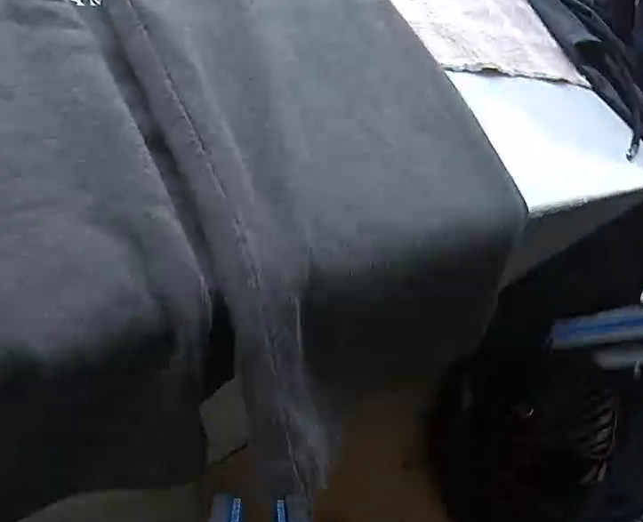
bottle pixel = not visible
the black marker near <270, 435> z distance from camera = black marker not visible
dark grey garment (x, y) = <22, 138>
